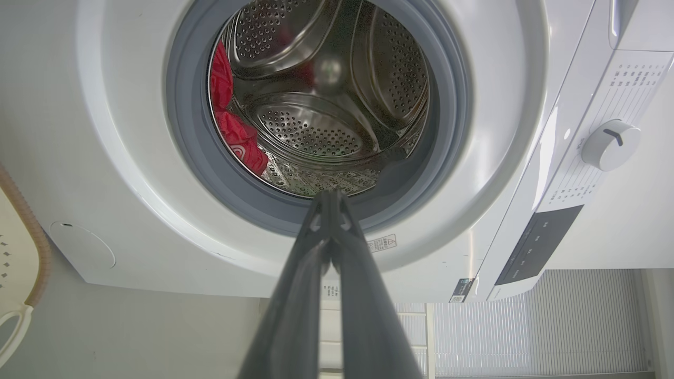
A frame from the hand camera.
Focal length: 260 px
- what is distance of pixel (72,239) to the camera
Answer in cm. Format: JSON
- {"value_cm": 40.8}
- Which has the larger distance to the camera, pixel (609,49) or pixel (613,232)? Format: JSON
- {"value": "pixel (613,232)"}
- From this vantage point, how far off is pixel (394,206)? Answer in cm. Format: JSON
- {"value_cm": 36.0}
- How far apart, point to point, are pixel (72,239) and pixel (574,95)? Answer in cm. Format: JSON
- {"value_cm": 71.3}
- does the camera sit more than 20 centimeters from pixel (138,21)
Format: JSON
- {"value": true}
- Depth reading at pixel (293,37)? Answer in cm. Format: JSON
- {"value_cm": 59.1}
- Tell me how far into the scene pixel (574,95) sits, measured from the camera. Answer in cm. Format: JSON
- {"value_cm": 25.6}
